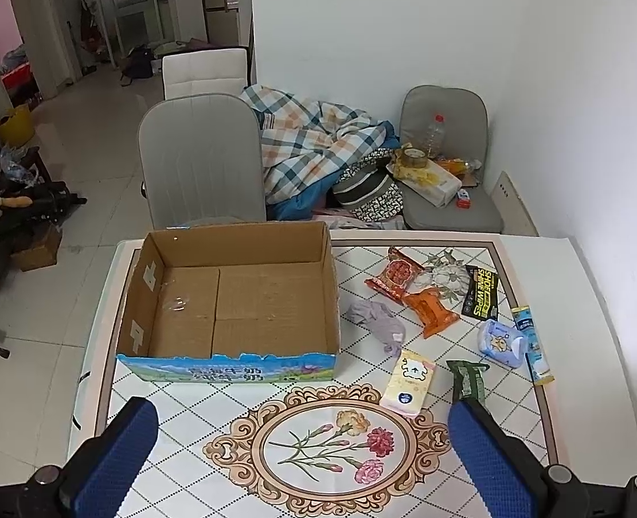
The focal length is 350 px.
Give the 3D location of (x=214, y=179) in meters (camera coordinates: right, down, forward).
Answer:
(-0.323, -0.256, 1.059)

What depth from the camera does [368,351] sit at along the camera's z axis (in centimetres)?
59.6

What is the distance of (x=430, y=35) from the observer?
108.9 centimetres

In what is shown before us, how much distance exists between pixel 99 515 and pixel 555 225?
48.27 inches

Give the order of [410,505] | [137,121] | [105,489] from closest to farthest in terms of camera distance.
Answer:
[105,489] → [410,505] → [137,121]

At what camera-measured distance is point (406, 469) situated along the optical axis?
467 millimetres

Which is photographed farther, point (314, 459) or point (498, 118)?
point (498, 118)

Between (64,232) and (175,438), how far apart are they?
187.6 centimetres

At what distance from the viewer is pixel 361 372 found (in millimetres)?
572

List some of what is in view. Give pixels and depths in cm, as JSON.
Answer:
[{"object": "table", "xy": [564, 273], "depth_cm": 74.2}, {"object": "open cardboard box", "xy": [231, 302], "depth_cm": 63.8}, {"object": "crumpled grey cloth", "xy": [378, 322], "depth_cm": 58.8}, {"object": "red snack packet", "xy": [395, 273], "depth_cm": 67.0}]

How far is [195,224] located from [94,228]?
107.6 centimetres

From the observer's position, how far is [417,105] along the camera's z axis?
1272mm

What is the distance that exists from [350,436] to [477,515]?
0.856 ft

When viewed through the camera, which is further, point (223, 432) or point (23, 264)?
point (23, 264)

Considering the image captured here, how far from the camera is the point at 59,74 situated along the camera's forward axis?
3269mm

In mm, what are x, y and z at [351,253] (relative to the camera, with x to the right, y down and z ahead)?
(68, -11, 733)

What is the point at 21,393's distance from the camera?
111.6 centimetres

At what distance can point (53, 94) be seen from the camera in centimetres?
325.1
